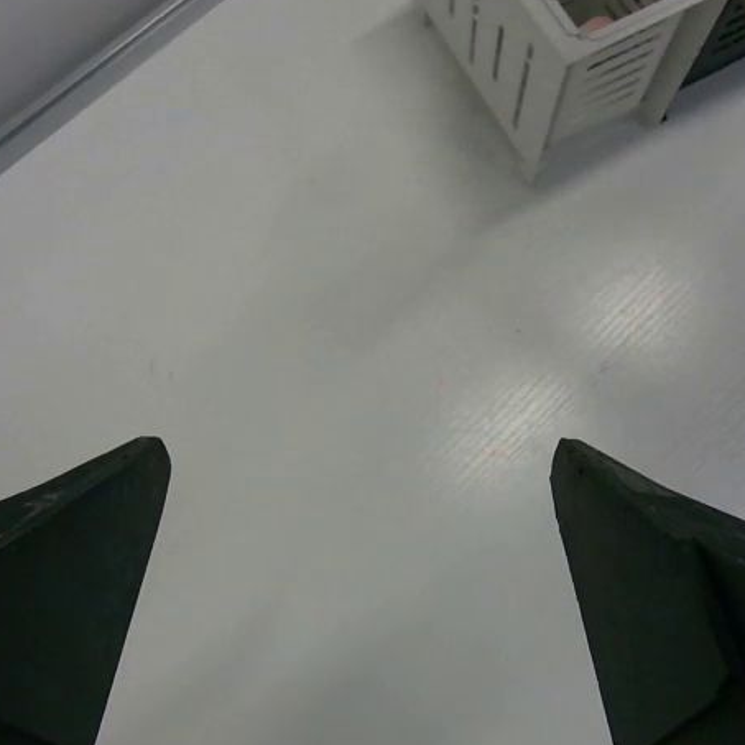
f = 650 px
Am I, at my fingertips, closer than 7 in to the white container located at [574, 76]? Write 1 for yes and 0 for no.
0

